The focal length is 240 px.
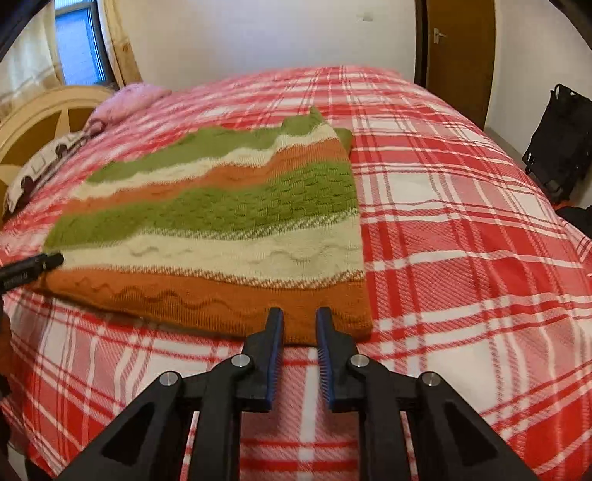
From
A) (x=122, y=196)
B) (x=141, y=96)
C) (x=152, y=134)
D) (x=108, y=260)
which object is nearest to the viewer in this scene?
(x=108, y=260)

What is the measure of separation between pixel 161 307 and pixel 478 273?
0.21 metres

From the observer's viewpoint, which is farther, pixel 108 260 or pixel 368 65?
pixel 368 65

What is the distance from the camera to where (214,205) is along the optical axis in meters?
0.18

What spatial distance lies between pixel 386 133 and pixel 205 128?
0.27 metres

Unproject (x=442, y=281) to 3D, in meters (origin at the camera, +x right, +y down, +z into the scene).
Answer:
(0.091, 0.024, 0.126)

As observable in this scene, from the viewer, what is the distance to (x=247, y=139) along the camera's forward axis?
279 millimetres

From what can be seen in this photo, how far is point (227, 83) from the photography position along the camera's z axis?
2.992ft

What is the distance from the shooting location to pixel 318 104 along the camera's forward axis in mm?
409

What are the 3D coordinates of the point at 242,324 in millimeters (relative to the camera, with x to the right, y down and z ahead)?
(-30, 46, 124)

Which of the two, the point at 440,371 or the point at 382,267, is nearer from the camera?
the point at 440,371

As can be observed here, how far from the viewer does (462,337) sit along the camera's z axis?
0.10 metres

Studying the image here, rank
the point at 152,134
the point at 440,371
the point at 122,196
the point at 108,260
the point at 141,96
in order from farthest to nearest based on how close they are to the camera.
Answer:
1. the point at 141,96
2. the point at 152,134
3. the point at 122,196
4. the point at 108,260
5. the point at 440,371

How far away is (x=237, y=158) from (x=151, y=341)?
0.18 metres

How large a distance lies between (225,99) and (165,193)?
0.49m

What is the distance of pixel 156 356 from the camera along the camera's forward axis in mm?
119

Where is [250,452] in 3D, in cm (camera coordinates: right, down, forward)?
(-2.3, 10.2, 7.9)

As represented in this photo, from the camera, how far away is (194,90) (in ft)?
3.22

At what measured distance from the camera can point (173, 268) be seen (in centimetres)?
14.7

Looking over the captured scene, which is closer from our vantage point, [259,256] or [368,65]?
[259,256]

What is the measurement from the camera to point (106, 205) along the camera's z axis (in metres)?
0.21

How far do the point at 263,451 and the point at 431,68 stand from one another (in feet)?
7.97

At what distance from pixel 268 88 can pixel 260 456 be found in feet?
2.50
